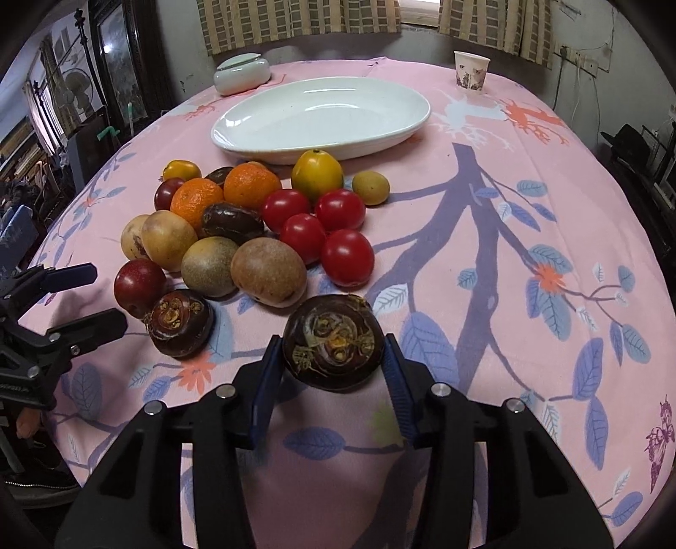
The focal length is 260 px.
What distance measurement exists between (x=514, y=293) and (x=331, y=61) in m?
0.752

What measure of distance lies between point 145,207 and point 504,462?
0.343 meters

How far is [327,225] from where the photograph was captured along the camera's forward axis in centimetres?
16.0

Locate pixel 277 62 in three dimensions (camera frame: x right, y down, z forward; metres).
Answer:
(-0.273, -1.028, 0.913)

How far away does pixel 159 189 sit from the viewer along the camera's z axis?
0.182 m

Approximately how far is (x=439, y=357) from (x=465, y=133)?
0.273m

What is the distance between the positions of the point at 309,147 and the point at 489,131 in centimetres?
24.7

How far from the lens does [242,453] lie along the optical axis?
0.097 meters

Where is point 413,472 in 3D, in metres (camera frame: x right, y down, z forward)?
(0.035, 0.087, 0.087)

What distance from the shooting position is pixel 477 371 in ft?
0.361

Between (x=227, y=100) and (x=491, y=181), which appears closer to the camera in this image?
(x=491, y=181)

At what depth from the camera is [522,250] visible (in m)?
0.150

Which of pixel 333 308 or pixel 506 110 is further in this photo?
pixel 506 110

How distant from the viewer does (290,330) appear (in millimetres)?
110

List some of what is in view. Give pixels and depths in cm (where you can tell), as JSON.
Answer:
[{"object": "white oval dish", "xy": [237, 127], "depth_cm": 28.1}, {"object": "paper cup", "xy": [471, 76], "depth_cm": 32.7}, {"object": "lidded white jar", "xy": [243, 76], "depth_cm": 42.4}, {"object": "dark water chestnut", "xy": [334, 342]}]

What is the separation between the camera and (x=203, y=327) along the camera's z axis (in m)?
0.128

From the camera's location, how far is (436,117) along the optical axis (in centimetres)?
28.1

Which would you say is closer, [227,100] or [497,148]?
[497,148]
